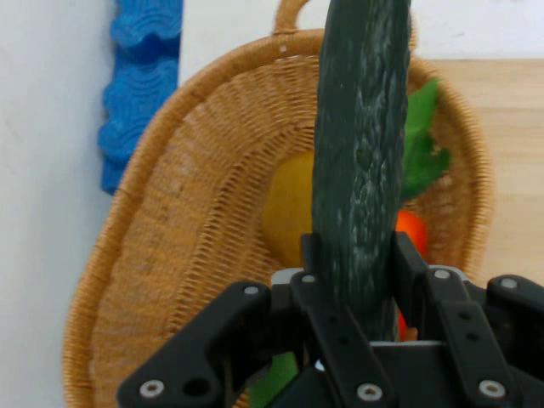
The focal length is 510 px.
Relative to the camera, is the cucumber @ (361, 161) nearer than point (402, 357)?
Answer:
Nope.
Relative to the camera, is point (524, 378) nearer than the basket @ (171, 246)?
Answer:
Yep.
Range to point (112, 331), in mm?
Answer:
417
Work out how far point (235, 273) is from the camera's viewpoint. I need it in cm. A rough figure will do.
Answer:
43
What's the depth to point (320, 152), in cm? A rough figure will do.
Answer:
19
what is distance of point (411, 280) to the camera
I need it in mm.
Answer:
157
